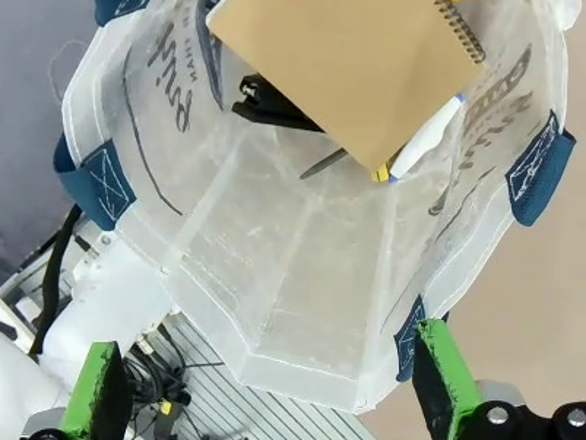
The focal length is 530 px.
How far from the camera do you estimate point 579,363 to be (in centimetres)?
58.9

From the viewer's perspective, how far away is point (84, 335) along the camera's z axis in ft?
2.116

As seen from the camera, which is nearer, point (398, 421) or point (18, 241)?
point (398, 421)

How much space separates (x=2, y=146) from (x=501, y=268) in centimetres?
182.0

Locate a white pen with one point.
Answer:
(421, 145)

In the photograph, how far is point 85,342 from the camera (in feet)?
2.107

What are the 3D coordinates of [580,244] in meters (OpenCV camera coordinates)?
(0.310, 0.029, 0.513)

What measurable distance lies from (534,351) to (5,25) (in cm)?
175.7

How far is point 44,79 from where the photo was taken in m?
1.575

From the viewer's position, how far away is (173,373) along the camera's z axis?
958mm

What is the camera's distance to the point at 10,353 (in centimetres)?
54.4

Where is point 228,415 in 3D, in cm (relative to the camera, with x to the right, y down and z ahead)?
(-12.9, 39.6, 101.6)

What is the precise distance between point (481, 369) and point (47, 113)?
1570 mm

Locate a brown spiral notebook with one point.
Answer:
[354,19]

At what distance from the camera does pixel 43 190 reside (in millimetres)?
1808

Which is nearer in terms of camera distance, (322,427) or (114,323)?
(114,323)

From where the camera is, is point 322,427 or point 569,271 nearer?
point 569,271

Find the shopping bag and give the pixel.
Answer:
(259, 268)

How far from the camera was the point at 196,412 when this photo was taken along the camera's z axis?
1.038 meters

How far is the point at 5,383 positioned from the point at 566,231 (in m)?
0.638
